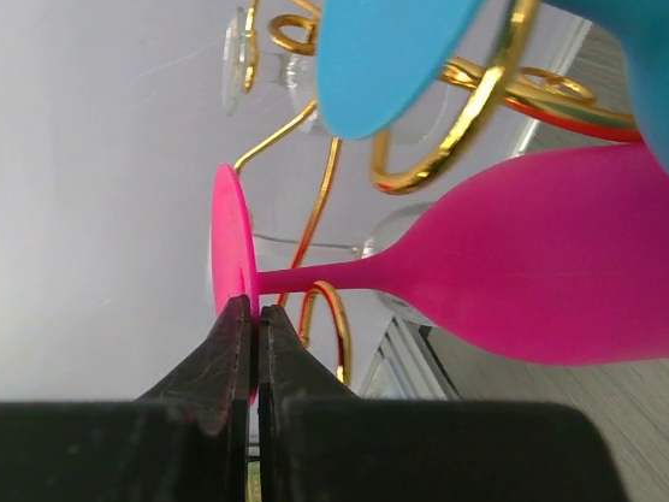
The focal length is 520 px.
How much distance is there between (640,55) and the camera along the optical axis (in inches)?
4.58

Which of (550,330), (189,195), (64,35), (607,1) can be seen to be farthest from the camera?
(189,195)

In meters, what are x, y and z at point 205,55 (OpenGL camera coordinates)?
(-0.129, 0.193, -0.501)

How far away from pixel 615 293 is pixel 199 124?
0.467 meters

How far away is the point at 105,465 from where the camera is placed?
0.030 metres

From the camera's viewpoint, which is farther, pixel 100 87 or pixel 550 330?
pixel 100 87

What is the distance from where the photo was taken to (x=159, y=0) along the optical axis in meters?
0.461

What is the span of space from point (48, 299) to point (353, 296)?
0.401 m

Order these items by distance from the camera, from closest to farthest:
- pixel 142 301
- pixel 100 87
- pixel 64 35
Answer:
pixel 64 35, pixel 100 87, pixel 142 301

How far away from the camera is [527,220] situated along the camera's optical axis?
0.152 m

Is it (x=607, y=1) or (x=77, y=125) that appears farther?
(x=77, y=125)

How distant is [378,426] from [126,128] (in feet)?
1.798

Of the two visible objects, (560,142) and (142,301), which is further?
(142,301)

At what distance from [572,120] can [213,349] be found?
15.6 centimetres

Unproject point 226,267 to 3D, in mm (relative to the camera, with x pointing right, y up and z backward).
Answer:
(-34, -5, -158)

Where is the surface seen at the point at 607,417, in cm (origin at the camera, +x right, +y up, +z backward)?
(21.7, -13.4, -44.8)

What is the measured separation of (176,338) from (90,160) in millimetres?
276

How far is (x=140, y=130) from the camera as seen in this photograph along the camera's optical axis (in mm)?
521

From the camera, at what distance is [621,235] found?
0.483ft

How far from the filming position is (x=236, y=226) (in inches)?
5.54

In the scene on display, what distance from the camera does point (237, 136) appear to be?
0.556 metres

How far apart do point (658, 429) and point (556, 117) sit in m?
0.319

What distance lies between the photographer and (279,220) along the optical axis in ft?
2.070
